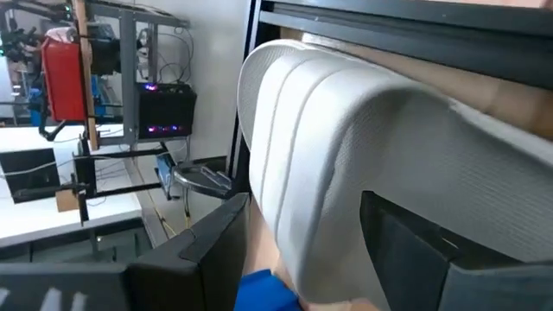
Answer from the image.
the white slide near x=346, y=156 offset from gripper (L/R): right 1.2 centimetres
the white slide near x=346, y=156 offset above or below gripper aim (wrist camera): up 2.0 centimetres
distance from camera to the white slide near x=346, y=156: 10.1 centimetres
